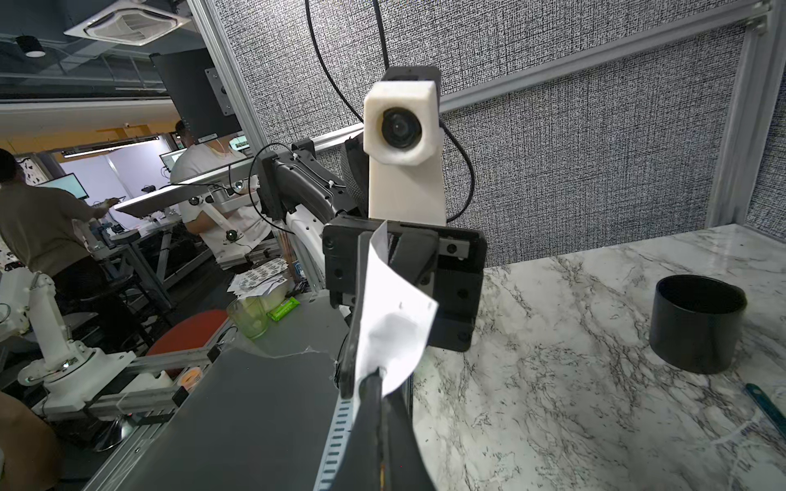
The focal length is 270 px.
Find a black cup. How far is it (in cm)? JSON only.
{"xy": [696, 323], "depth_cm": 35.5}
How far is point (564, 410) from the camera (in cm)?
39.0
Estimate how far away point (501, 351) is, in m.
0.50
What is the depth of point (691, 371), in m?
0.39
